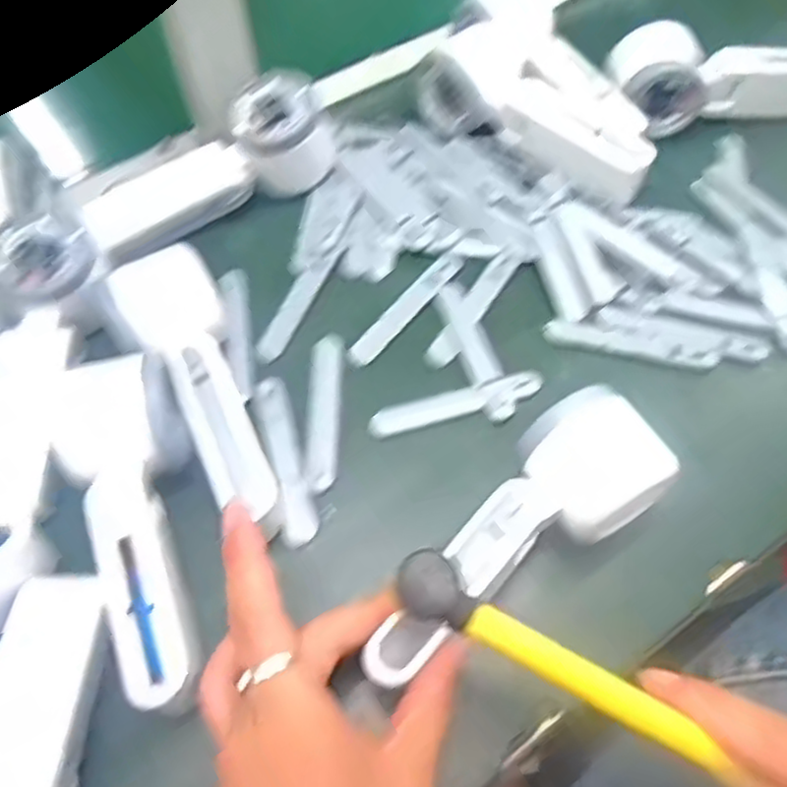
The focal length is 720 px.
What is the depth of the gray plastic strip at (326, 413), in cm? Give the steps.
Edge pixels: (328, 335), (319, 494)
Actual size ≈ 8.7 cm
Size in the image = √((328 - 319)² + (494 - 335)²) = 159 px
Depth = focal length · actual size / size in the image = 720 · 8.7 / 159 = 39.4 cm
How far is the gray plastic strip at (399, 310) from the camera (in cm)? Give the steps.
Edge pixels: (455, 255), (351, 363)
Actual size ≈ 9.0 cm
Size in the image = √((455 - 351)² + (363 - 255)²) = 150 px
Depth = focal length · actual size / size in the image = 720 · 9.0 / 150 = 43.2 cm
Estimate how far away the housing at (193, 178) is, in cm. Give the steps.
Edge pixels: (110, 261), (322, 105)
Actual size ≈ 16.4 cm
Size in the image = √((322 - 110)² + (261 - 105)²) = 263 px
Depth = focal length · actual size / size in the image = 720 · 16.4 / 263 = 44.9 cm
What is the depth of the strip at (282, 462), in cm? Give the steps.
Edge pixels: (266, 378), (304, 544)
Actual size ≈ 8.9 cm
Size in the image = √((304 - 266)² + (544 - 378)²) = 170 px
Depth = focal length · actual size / size in the image = 720 · 8.9 / 170 = 37.7 cm
